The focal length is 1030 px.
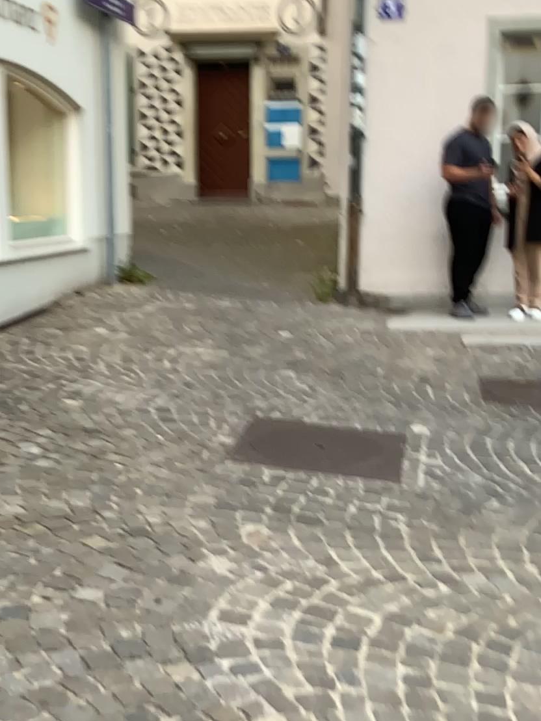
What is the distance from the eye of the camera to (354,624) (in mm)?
3251

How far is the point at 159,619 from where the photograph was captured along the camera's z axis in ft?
10.2

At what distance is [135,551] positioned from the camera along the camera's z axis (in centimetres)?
365

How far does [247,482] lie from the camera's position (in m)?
4.55

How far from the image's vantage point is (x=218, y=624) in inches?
123
